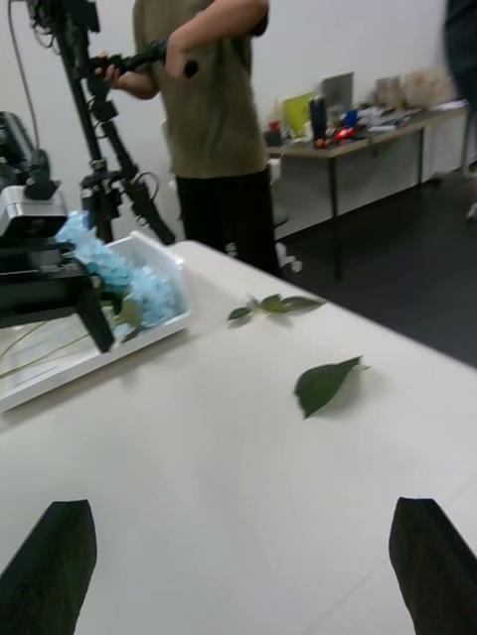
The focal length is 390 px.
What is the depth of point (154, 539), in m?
0.35
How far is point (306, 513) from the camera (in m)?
0.35
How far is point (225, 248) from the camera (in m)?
1.48
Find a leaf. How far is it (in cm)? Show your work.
Pixel: (295, 303)
Endpoints: (285, 304), (324, 301)
Size in the image = sqrt((324 - 285)**2 + (304 - 301)**2) = 39 px
Real size ~ 6.3 cm
Depth = focal length * real size / size in the image = 390 * 6.3 / 39 = 63.0 cm
